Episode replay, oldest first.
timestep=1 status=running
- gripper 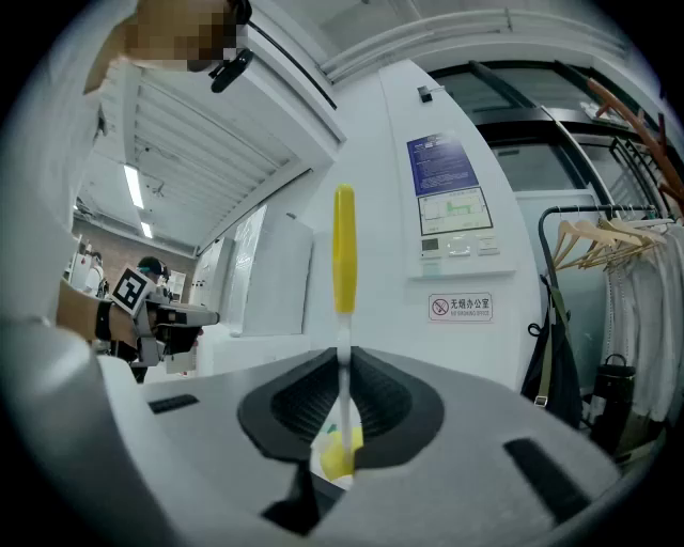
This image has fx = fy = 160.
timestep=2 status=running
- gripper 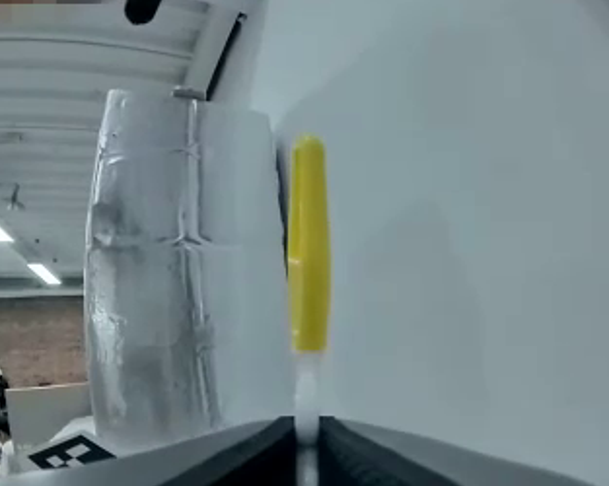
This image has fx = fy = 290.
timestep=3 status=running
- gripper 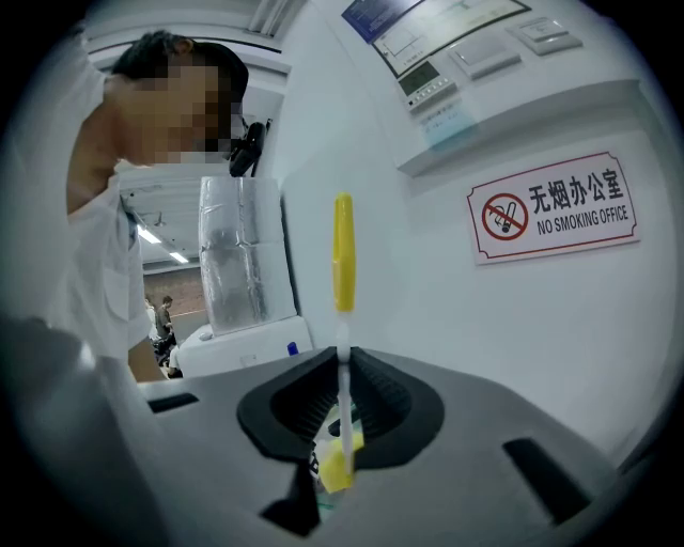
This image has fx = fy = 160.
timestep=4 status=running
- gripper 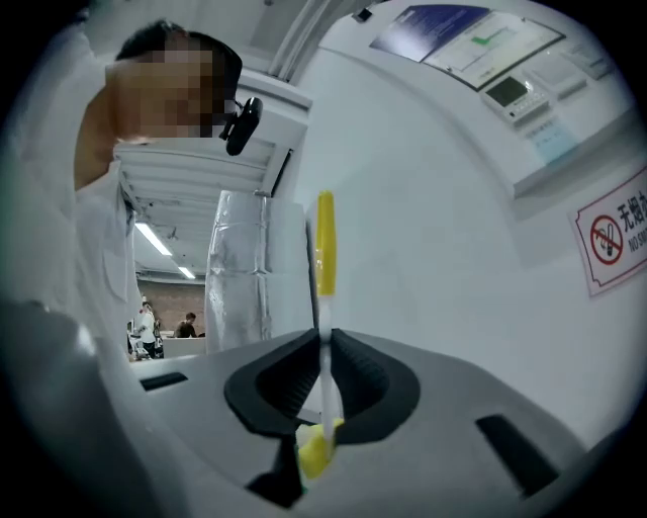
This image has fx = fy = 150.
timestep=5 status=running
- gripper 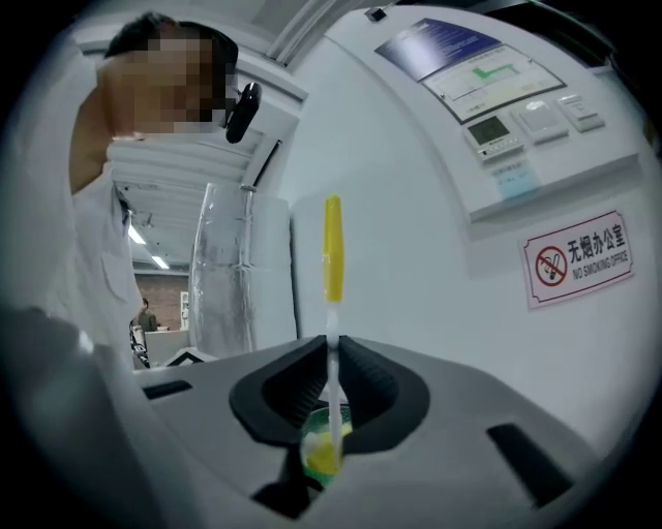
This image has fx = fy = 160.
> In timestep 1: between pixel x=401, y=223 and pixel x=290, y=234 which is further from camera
Pixel x=290, y=234 is the more distant one.
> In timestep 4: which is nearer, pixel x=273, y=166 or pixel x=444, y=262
It's pixel x=444, y=262.
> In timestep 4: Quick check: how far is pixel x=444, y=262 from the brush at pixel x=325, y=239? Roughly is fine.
Just about 10 inches.
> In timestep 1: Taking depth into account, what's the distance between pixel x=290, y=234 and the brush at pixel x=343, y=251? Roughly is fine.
Straight line: 35 inches.
